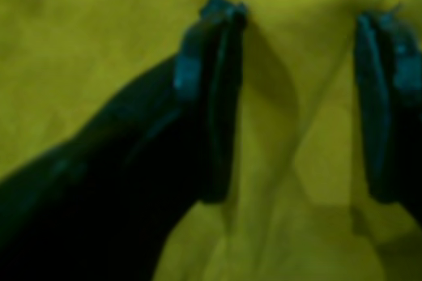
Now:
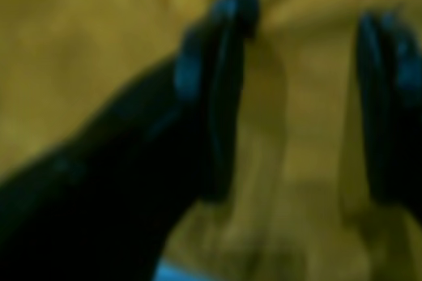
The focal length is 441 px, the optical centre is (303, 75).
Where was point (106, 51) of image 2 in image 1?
hidden
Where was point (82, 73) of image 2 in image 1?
hidden
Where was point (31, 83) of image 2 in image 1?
hidden
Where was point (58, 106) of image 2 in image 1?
hidden
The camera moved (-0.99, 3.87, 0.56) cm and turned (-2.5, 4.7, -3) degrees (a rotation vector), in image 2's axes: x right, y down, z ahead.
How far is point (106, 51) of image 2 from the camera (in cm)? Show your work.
In image 1: hidden, so can't triangulate
Depth by eye ≈ 12.8 cm
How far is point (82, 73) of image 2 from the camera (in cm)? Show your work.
In image 1: hidden, so can't triangulate
Depth by eye ≈ 13.1 cm
